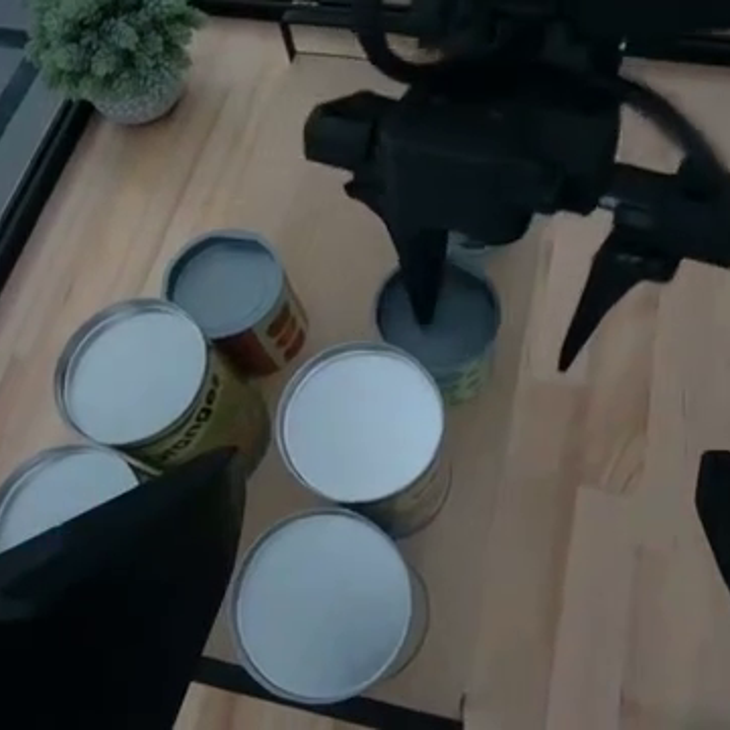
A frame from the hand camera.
How far across, left or right, is the silver-topped can at [157, 398] from the jaws? Give it in millimeters. A rough figure will do. Use a full sentence.
For the fingers to line up with the silver-topped can at [157, 398], the hand should shift 124 millimetres left.

How far across, left or right, is the white-topped can at [69, 477] from the jaws? Give it in millimeters. A rough figure will do. Use a full sentence.
For the fingers to line up with the white-topped can at [69, 477], the hand should shift 155 millimetres left.

fingertips—the small blue-grey-topped can at [453, 343] distance? Give it in millimeters. A rough figure will do. Use a full sentence.
Right now, the small blue-grey-topped can at [453, 343] is 221 millimetres from the gripper tips.

